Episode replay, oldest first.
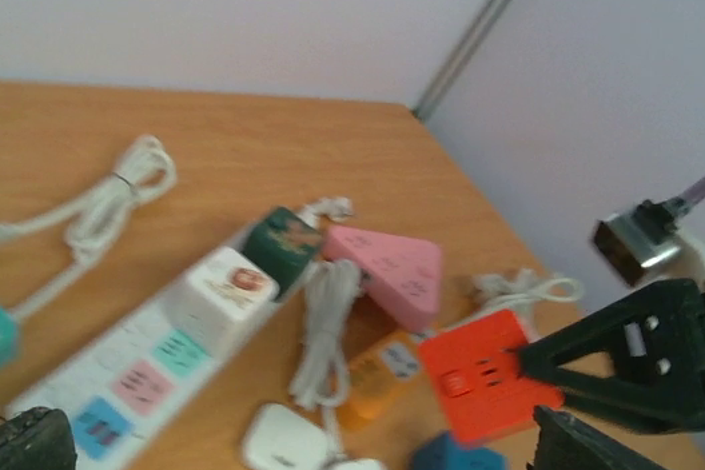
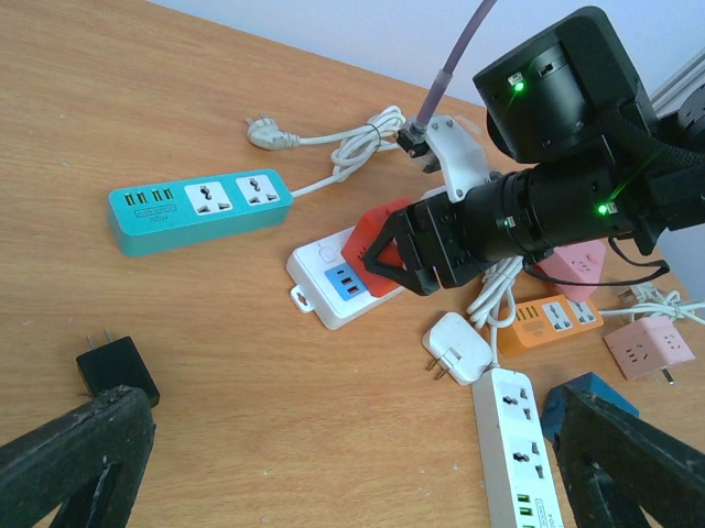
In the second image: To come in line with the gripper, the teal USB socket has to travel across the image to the right.
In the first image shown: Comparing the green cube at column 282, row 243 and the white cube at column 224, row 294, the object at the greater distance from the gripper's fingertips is the green cube.
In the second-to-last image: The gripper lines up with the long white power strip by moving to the left.
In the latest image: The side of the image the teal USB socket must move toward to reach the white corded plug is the right.
